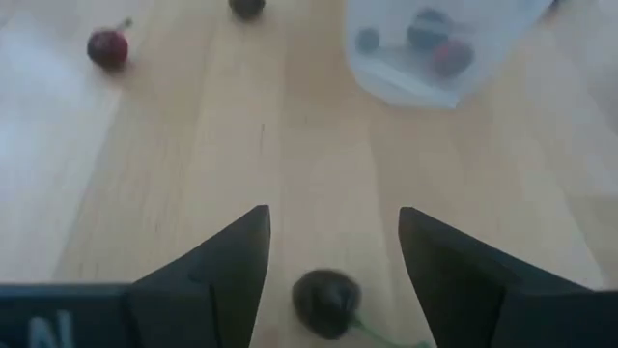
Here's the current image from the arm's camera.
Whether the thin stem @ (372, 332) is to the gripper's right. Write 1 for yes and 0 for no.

1

